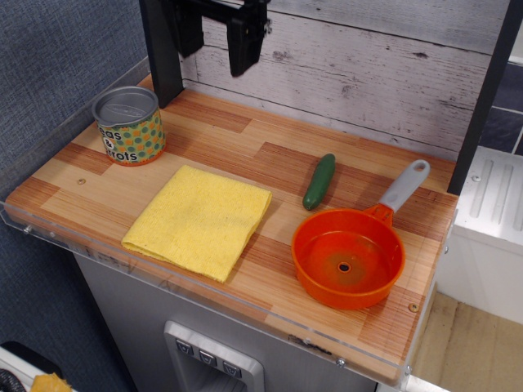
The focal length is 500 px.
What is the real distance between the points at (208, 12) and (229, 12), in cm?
1.9
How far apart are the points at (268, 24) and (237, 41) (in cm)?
2.5
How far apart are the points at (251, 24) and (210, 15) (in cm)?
3.9
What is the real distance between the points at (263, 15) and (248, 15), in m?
0.011
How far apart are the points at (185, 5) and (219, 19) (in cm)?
3.4
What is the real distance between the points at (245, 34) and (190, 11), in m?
0.058
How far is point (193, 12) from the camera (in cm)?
37.9
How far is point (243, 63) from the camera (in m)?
0.372
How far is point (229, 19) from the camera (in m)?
0.361
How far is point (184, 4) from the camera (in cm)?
37.9
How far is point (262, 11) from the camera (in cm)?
34.2
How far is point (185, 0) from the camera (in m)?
0.375
